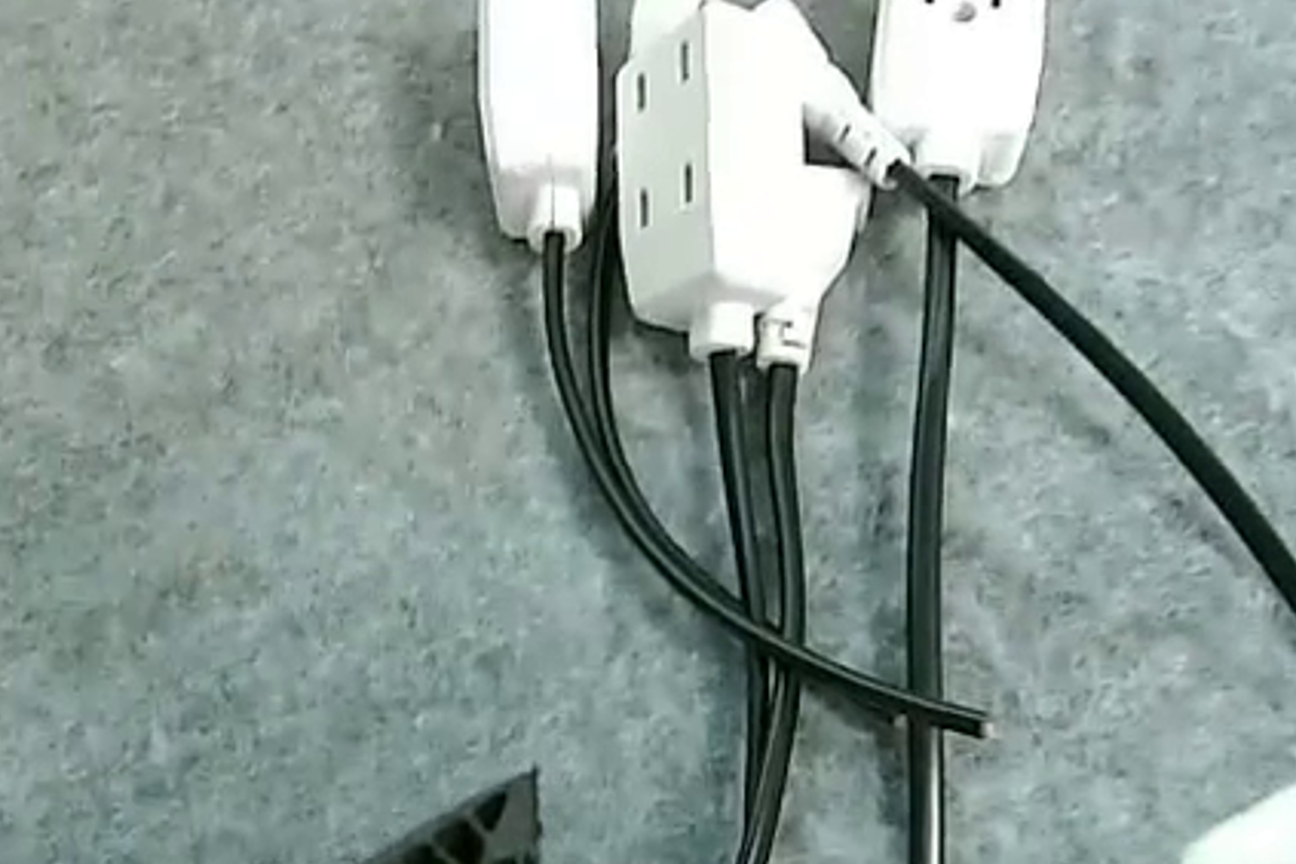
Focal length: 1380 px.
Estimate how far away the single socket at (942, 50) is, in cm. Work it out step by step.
Actual span ≈ 3.0 cm
Edge pixels: (875, 45), (1043, 58)
Span in pixels = √((1043 - 875)² + (58 - 45)²) = 169 px
Depth = focal length × actual span / span in pixels = 1380 × 3.0 / 169 = 24.5 cm
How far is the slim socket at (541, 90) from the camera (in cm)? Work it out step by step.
Actual span ≈ 2.1 cm
Edge pixels: (476, 90), (598, 90)
Span in pixels = 598 - 476 = 122 px
Depth = focal length × actual span / span in pixels = 1380 × 2.1 / 122 = 23.8 cm
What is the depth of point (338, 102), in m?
0.28
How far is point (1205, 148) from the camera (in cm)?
25.5
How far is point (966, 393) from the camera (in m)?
0.24
